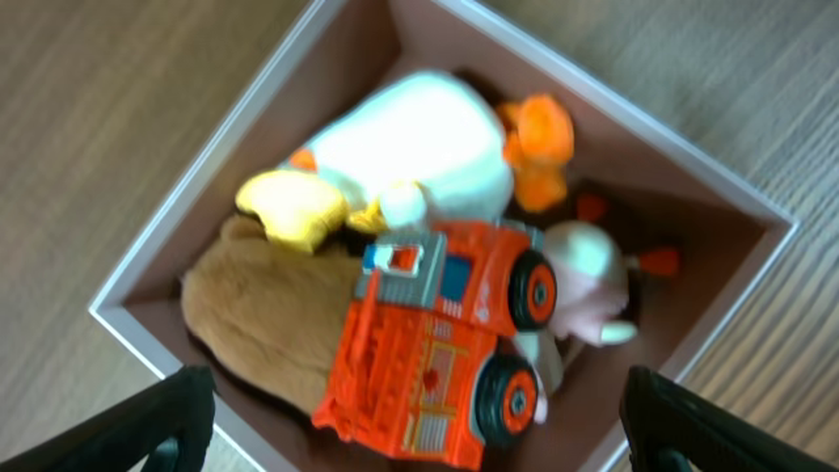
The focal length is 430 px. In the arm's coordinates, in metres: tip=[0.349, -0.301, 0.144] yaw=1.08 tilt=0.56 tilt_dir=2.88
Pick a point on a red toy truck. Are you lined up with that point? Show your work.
Red toy truck: at (433, 395)
Where the gripper would land: (437, 351)
Gap right in the image ≈ -0.001 m
Gap up in the image ≈ -0.014 m
Image right, in the arm's axes = (cos(yaw), sin(yaw)) = (cos(1.08), sin(1.08)) = (0.471, 0.882)
Image up, in the arm's axes = (-sin(yaw), cos(yaw)) = (-0.882, 0.471)
Move = gap right * image right + gap up * image up = -0.001 * (0.471, 0.882) + (-0.014) * (-0.882, 0.471) = (0.012, -0.007) m
New position = tip + move = (0.349, -0.301) + (0.012, -0.007) = (0.361, -0.308) m
Distance to move = sqrt(0.012^2 + (-0.007)^2) = 0.014 m
Lined up (within 0.02 m)? 0.014 < 0.02, so yes
